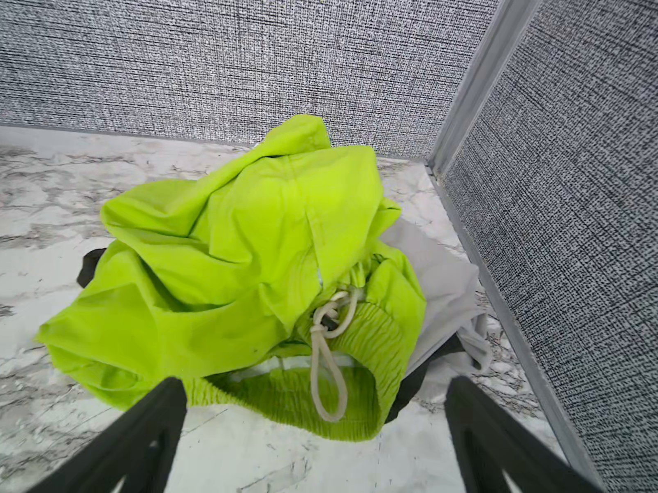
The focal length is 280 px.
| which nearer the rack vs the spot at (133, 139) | Not in this picture |
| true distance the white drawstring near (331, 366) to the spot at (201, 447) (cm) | 14.3 |
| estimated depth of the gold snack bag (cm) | No gold snack bag in this image |
